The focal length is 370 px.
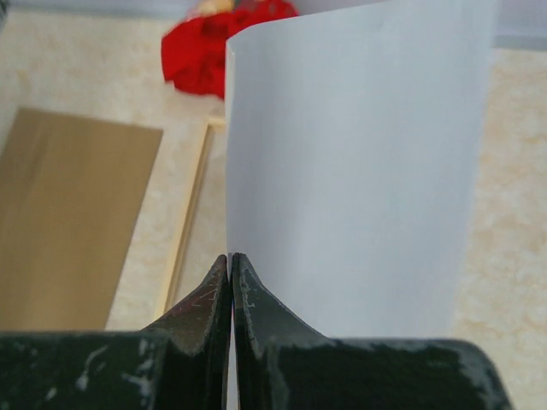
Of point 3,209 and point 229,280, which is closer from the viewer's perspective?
point 229,280

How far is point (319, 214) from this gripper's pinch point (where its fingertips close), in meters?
0.12

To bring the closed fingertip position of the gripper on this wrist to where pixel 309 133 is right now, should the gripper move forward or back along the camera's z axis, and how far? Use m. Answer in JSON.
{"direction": "forward", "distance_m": 0.098}

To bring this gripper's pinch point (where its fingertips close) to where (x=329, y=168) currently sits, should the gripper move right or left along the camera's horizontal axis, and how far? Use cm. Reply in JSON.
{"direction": "right", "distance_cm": 5.4}

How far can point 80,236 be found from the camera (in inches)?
23.25

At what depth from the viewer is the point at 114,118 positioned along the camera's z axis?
0.64 metres

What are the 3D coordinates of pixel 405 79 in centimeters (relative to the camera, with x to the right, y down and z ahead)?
(8.4, -8.0, 24.3)

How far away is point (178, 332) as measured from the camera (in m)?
0.07

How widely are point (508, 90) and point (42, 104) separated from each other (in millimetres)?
803

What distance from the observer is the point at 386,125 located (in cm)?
24.8

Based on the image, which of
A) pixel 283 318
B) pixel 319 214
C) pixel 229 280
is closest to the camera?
pixel 283 318

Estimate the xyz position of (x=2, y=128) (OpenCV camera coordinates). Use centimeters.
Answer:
(-51.0, -14.5, 65.0)

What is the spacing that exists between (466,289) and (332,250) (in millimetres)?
377

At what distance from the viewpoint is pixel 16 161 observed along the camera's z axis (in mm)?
631

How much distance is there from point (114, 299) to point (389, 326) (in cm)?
44.8

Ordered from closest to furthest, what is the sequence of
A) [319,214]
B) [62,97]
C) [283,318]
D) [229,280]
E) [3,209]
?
1. [283,318]
2. [229,280]
3. [319,214]
4. [3,209]
5. [62,97]

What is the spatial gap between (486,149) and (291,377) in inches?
25.60

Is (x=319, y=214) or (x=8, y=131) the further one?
(x=8, y=131)

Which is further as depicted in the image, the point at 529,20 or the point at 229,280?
the point at 529,20

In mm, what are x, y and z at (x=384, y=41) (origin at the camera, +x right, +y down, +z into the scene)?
(69, -103, 238)

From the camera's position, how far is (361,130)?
0.812 feet

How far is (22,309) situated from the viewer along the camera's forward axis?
566 mm

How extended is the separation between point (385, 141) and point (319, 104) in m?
0.05

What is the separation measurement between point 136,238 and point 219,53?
1.085 feet

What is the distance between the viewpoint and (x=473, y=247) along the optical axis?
555 mm

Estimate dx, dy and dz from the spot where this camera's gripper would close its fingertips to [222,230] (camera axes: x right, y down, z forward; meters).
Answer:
(-0.065, 0.018, 0.435)

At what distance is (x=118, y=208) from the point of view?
59.8cm
